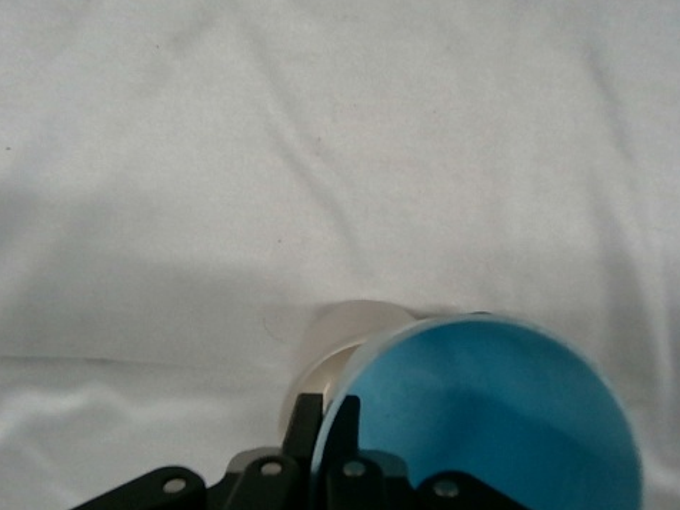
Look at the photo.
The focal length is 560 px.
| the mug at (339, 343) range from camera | 31.8cm. |
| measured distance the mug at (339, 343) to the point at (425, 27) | 18.9cm. |
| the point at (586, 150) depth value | 32.6cm. |
